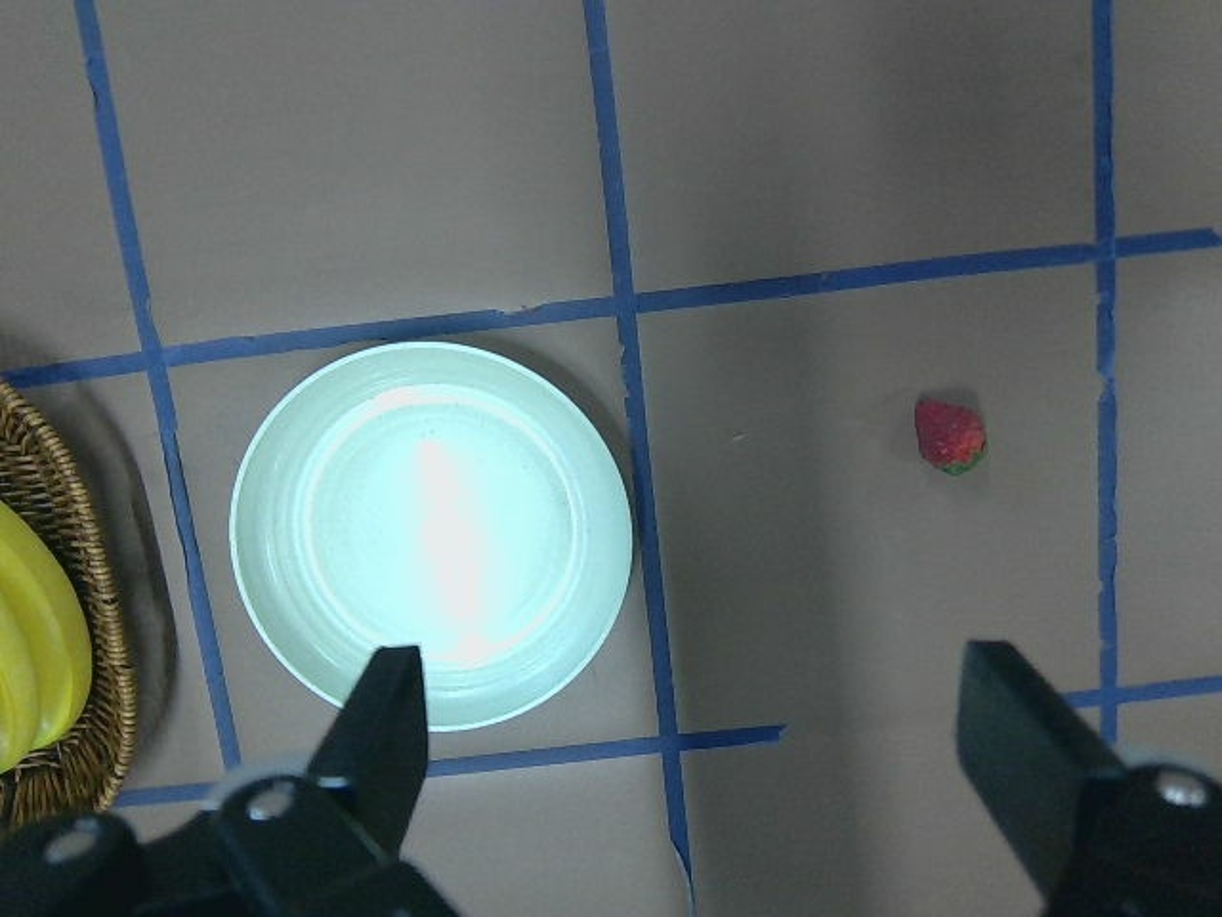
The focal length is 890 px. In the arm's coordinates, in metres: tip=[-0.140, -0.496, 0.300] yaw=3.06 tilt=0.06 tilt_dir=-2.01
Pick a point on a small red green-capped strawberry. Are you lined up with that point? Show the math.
Small red green-capped strawberry: pixel (951, 444)
Where the gripper would land: (649, 445)
Gap right in the image ≈ 0.143 m
Gap up in the image ≈ 0.003 m
Image right, in the arm's axes = (cos(yaw), sin(yaw)) = (cos(3.06), sin(3.06)) = (-0.997, 0.082)
Image up, in the arm's axes = (-sin(yaw), cos(yaw)) = (-0.082, -0.997)
Move = gap right × image right + gap up × image up = 0.143 × (-0.997, 0.082) + 0.003 × (-0.082, -0.997) = (-0.143, 0.009) m
Goal = tip + move = (-0.140, -0.496) + (-0.143, 0.009) = (-0.283, -0.487) m
Length of the move = √((-0.143)² + 0.009²) = 0.143 m
Lined up (within 0.02 m)? 0.143 ≥ 0.02, so no
